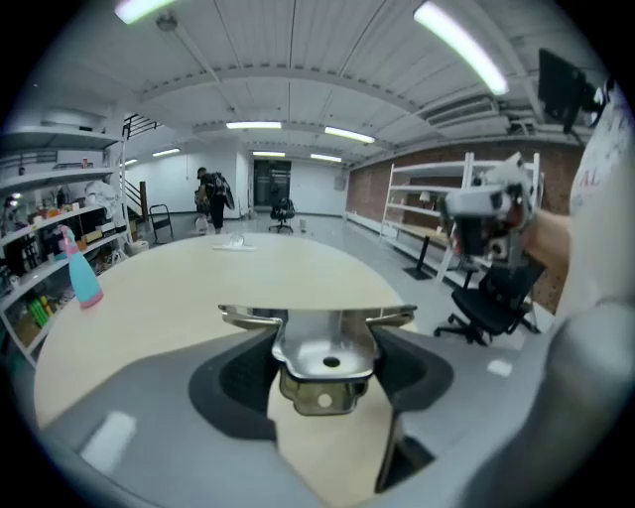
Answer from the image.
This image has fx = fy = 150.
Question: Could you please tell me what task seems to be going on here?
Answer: A gripper is being held over a round table, seemingly to handle something on it.

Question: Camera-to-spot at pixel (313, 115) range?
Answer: about 271.6 centimeters

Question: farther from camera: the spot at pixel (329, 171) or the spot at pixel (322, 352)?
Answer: the spot at pixel (329, 171)

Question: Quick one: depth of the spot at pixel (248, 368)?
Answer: about 6.6 centimeters

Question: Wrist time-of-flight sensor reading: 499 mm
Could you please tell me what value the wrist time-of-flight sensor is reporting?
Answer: 499 mm

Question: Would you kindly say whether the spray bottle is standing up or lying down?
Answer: Standing up

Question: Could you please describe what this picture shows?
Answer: A fisheye view from a gripper shows a pale round table with a blue and pink spray bottle and a white object on it, in a large room with shelves, black office chairs and a person in the background.

